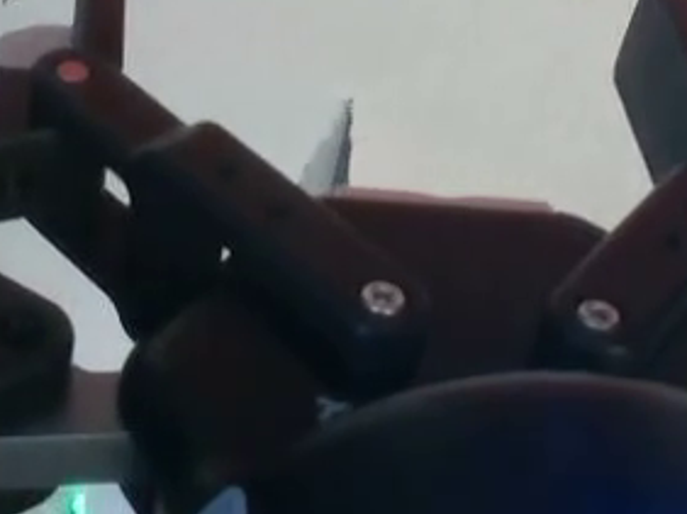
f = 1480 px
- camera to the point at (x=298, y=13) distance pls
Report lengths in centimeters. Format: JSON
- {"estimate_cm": 61.5}
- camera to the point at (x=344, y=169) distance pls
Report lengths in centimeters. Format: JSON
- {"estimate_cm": 67.8}
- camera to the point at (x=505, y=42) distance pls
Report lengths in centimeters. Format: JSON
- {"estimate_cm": 64.4}
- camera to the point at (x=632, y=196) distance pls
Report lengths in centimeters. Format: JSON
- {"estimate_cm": 72.5}
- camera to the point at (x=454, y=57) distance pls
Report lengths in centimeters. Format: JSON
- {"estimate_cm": 64.6}
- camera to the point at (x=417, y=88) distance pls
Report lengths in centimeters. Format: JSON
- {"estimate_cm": 65.5}
